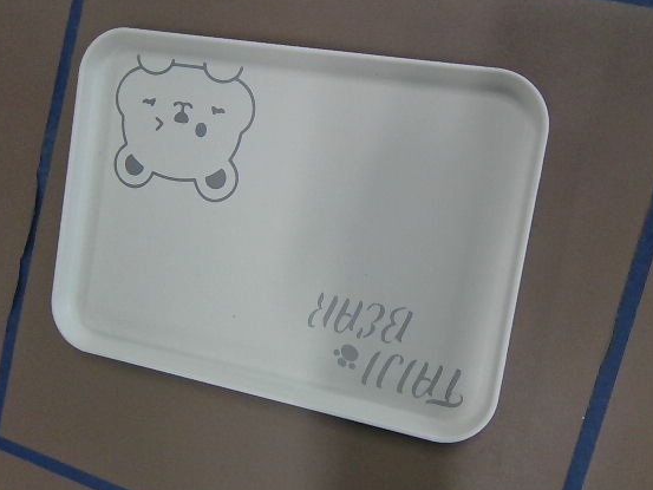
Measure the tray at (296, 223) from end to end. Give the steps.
Physical size ≈ 30.9 cm
Endpoints: (64, 206), (522, 261)
Size in the image = √((522 - 64)² + (261 - 206)²) = 461 px
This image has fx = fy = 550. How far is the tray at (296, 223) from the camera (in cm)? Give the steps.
Depth = focal length · physical size / size in the image = 550 · 30.9 / 461 = 36.9 cm
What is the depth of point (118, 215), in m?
0.379
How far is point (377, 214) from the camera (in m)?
0.341
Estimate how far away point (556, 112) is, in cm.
31.6
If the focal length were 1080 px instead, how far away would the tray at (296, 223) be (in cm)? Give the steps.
Depth = focal length · physical size / size in the image = 1080 · 30.9 / 461 = 72.4 cm
